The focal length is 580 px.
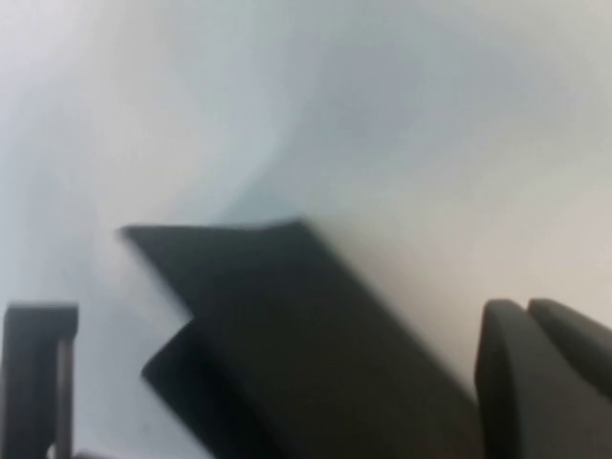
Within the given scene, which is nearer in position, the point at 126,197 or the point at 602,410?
the point at 602,410

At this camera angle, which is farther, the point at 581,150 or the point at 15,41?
the point at 15,41

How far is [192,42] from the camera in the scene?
225 millimetres

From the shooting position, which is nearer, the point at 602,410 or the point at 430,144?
the point at 602,410

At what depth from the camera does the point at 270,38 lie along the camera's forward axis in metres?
0.211

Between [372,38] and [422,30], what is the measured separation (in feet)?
0.055

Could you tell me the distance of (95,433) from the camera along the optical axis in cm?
25.7

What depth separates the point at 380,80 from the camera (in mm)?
196

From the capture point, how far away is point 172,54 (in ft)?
0.753

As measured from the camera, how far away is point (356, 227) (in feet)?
0.675

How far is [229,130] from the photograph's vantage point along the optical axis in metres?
0.223

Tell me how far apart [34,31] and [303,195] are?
0.485 feet

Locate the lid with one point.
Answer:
[287, 324]

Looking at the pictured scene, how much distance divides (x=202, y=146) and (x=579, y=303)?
14.5 cm

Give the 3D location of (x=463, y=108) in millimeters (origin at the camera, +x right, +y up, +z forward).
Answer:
(51, 43, 186)

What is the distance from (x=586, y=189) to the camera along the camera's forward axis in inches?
6.87

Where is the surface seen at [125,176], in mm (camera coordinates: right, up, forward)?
(-75, 28, 246)

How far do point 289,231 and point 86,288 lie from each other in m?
0.104
